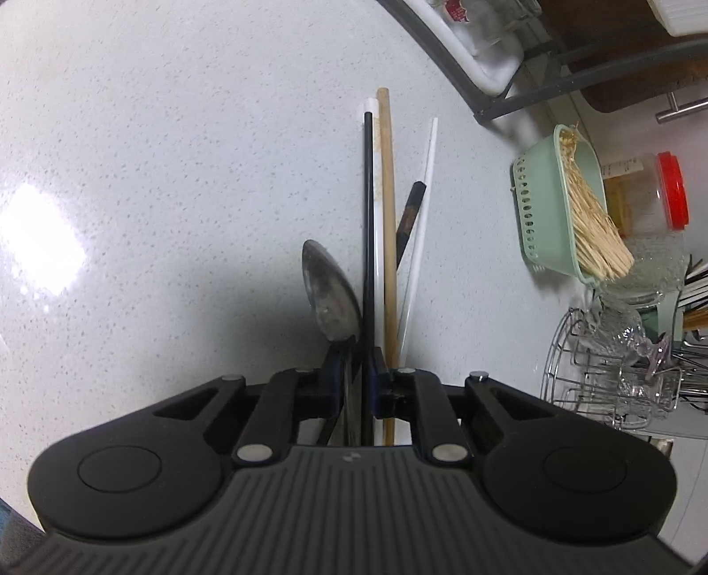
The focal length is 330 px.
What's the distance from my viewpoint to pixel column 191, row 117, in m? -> About 0.132 m from the camera.
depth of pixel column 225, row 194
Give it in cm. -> 14.3 cm, roughly.
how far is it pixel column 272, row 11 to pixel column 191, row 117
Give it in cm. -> Around 9.2 cm.
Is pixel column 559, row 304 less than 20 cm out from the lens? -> No.
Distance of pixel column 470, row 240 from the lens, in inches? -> I'd estimate 9.2 in.
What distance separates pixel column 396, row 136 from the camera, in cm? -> About 19.7 cm.
